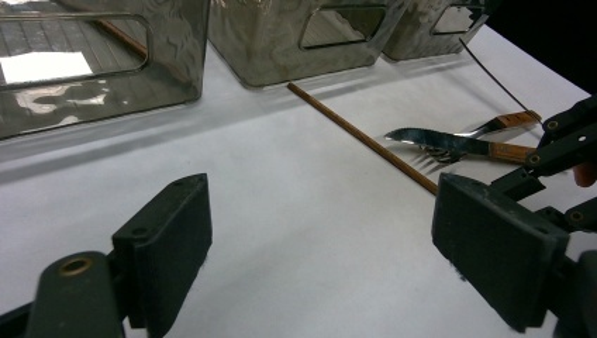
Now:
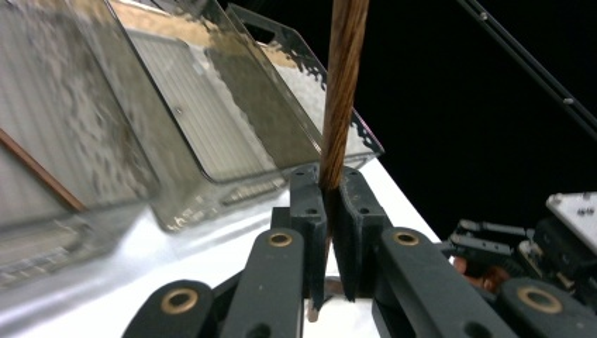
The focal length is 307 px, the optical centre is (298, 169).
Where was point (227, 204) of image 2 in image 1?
[307, 50]
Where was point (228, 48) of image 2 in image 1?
out of view
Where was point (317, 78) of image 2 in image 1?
out of view
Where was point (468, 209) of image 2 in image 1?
out of view
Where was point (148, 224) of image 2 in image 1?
[230, 83]
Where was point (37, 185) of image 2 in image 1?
[123, 49]
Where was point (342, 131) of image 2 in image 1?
moved
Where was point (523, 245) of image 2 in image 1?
out of view
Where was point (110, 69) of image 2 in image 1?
out of view
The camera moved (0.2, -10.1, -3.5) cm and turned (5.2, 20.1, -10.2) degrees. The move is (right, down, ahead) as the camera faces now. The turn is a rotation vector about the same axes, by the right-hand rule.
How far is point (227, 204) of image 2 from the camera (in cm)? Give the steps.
Match in image 1: (307, 50)
Lens distortion: small
Corrected for the turn = (307, 50) rotated by (-5.2, -20.1, 10.2) degrees = (217, 71)
Parallax in y = 71 − 204 = -133 px
Pixels from centre = 71 − 169 = -98 px
Depth = (focal length × move down − pixels from centre × move ahead) ÷ parallax = (307 × (-10.1) − (-98) × (-3.5)) ÷ (-133) = (-3100.7 − 343) ÷ (-133) = -3443.7 ÷ (-133) = 25.9 cm
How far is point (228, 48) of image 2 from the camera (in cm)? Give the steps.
Match in image 1: out of view, so can't triangulate
Estimated depth ≈ 39.2 cm
